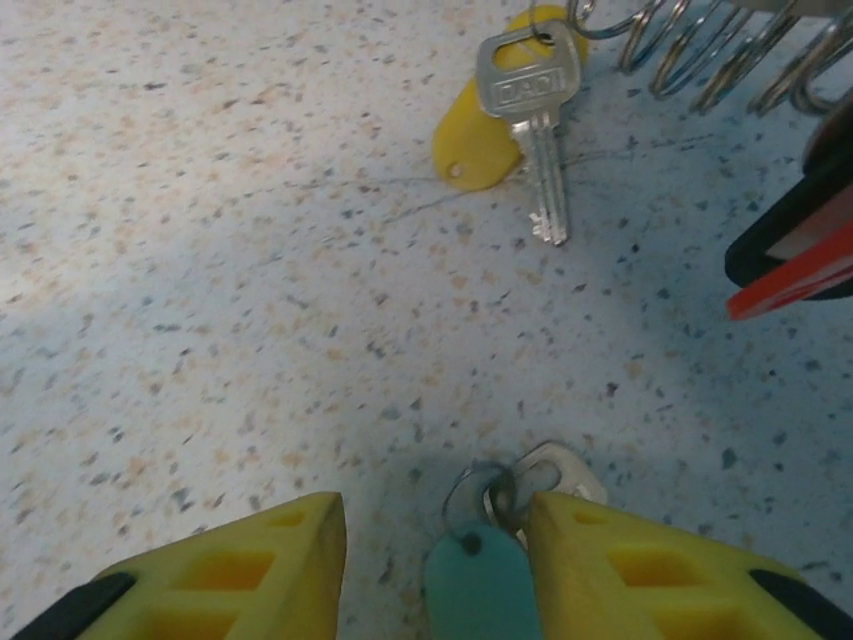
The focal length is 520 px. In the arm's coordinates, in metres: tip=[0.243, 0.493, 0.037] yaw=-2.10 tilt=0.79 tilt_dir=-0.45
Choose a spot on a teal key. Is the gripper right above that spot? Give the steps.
Teal key: pixel (480, 594)
Spot straight below the gripper: (444, 516)
Gap right in the picture ≈ 0.007 m
Gap up in the picture ≈ -0.014 m
Picture right, in the arm's axes = (cos(yaw), sin(yaw)) = (cos(-2.10), sin(-2.10)) = (-0.505, -0.863)
Picture up, in the arm's axes = (-sin(yaw), cos(yaw)) = (0.863, -0.505)
Move = gap right · picture right + gap up · picture up = 0.007 · (-0.505, -0.863) + (-0.014) · (0.863, -0.505) = (-0.016, 0.001) m
Goal = tip + move = (0.243, 0.493) + (-0.016, 0.001) = (0.227, 0.494) m
Distance to move = √((-0.016)² + 0.001²) = 0.016 m
Lined up (within 0.02 m)? 0.016 < 0.02, so yes
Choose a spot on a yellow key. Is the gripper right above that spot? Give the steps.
Yellow key: pixel (531, 80)
Spot straight below the gripper: (444, 516)
Gap right in the picture ≈ 0.023 m
Gap up in the picture ≈ 0.091 m
Picture right, in the arm's axes = (cos(yaw), sin(yaw)) = (cos(-2.10), sin(-2.10)) = (-0.505, -0.863)
Picture up, in the arm's axes = (-sin(yaw), cos(yaw)) = (0.863, -0.505)
Move = gap right · picture right + gap up · picture up = 0.023 · (-0.505, -0.863) + 0.091 · (0.863, -0.505) = (0.067, -0.066) m
Goal = tip + move = (0.243, 0.493) + (0.067, -0.066) = (0.310, 0.427) m
Distance to move = √(0.067² + (-0.066)²) = 0.094 m
Lined up (within 0.02 m)? 0.094 ≥ 0.02, so no
